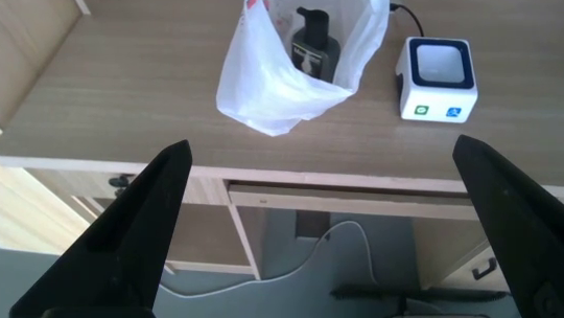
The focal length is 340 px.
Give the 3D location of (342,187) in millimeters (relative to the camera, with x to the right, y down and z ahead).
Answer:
(93, 46, 547)

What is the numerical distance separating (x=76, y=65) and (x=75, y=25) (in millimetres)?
116

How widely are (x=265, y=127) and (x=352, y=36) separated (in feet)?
0.534

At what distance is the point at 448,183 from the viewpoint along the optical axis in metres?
0.449

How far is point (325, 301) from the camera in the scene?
3.339 feet

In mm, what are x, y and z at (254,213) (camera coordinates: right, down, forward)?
(-70, 137, 861)

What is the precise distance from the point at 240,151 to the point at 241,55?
12.8 centimetres

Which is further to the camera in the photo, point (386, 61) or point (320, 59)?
point (386, 61)

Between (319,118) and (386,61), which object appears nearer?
(319,118)

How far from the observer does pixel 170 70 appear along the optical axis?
0.573m

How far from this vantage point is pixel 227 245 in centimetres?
100.4

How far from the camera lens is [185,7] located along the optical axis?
2.210 feet

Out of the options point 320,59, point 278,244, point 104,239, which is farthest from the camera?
point 278,244

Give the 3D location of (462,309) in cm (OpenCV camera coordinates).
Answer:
(53.8, 45.0, 102.3)

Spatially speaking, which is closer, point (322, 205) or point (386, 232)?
point (322, 205)

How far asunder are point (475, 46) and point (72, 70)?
2.237ft

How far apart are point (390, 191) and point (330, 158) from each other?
126mm

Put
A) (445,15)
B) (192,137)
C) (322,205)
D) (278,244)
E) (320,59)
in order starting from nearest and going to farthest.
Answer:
1. (320,59)
2. (192,137)
3. (322,205)
4. (445,15)
5. (278,244)

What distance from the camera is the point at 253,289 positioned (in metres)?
1.046

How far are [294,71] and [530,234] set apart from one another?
0.302 metres

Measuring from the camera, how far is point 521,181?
0.096 metres

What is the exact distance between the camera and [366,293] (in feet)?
3.374

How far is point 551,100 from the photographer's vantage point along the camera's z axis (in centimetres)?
52.4
